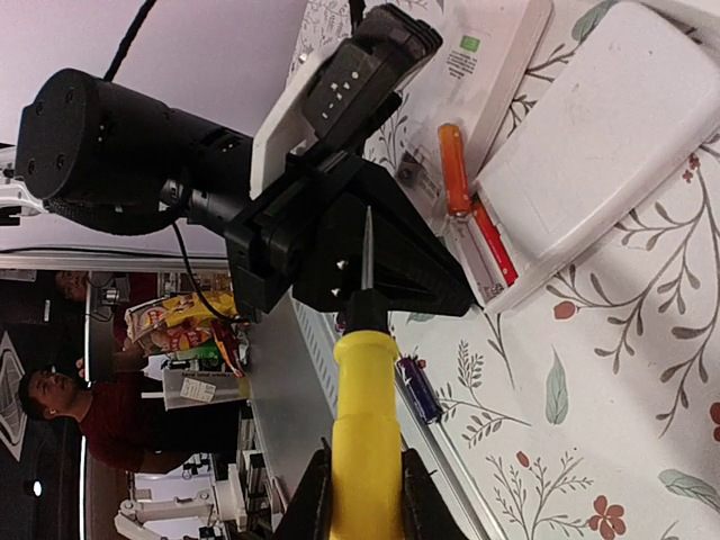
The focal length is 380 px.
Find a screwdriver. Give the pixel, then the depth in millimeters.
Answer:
(362,383), 95 millimeters

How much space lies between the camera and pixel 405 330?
239 mm

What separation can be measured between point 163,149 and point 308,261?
0.087m

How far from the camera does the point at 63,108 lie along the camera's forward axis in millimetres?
113

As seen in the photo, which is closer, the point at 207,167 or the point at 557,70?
the point at 557,70

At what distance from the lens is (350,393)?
9.4cm

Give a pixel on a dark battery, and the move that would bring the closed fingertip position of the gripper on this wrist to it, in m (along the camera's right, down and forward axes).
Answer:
(417, 388), offset (0.031, 0.017, 0.119)

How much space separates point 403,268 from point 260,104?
56.1 centimetres

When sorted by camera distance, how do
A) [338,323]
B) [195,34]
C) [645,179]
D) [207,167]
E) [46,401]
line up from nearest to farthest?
[645,179] < [207,167] < [338,323] < [195,34] < [46,401]

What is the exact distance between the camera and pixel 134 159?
0.462ft

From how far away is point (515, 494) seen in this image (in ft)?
0.483

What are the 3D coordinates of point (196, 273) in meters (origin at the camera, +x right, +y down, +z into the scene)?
(-0.340, 0.012, 0.740)

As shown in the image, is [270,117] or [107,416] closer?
[270,117]

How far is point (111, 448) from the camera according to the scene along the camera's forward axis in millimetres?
1084

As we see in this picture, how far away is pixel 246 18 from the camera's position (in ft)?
1.646

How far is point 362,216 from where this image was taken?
0.523 ft

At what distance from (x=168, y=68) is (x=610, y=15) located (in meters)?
0.624

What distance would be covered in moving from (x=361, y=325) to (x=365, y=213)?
0.064 metres

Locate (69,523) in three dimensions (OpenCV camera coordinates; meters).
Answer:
(-3.325, 2.902, 2.791)
